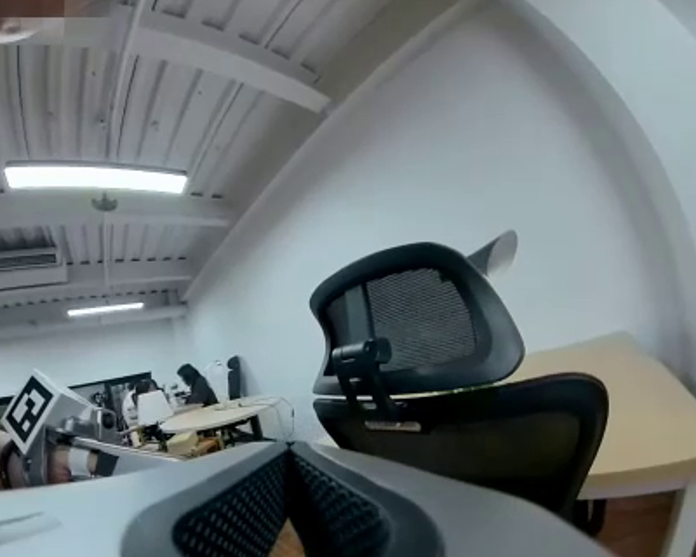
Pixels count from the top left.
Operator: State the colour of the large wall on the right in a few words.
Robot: White or pale grey
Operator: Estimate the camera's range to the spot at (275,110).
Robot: approx. 1.97 meters
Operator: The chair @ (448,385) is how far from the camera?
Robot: approx. 0.28 meters
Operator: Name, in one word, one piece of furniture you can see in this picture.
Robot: Table
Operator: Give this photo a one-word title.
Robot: Office
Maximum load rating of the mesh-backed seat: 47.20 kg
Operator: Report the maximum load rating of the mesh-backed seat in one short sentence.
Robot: The mesh-backed seat's maximum load rating is 47.20 kg.
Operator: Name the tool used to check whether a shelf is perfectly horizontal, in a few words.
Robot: A spirit level
